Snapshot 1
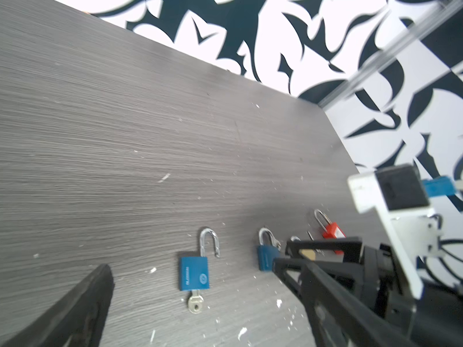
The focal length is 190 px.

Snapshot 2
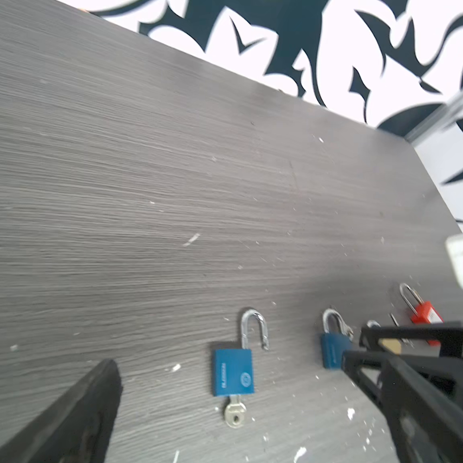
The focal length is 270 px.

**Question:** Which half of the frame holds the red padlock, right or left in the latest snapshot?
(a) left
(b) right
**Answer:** (b) right

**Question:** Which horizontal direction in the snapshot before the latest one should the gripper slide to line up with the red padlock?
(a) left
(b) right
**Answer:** (b) right

